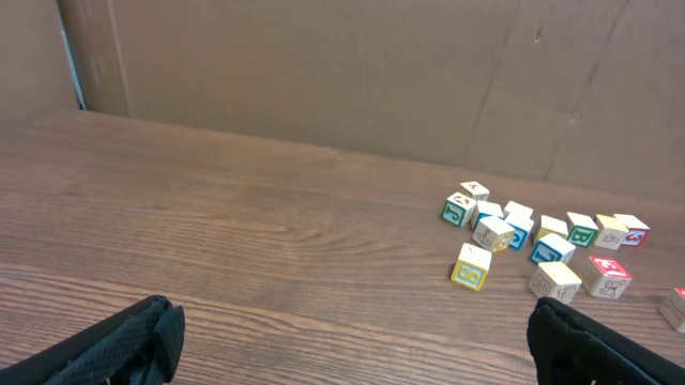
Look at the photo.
Could you tell me how far to the left or right the green-faced cube at x=457, y=210 is from the fingers (inches)? Digits only. Use signs: + is left.
-5.6
Question for the scene: gripper goes 7.6 inches ahead in its facing direction — is the green-faced cube at x=457, y=210 still beyond it? (Y/N)
Y
Along the gripper's pointing direction, would the red-faced cube at x=605, y=276 lie beyond a 3.8 inches advance? (Y/N)
Y
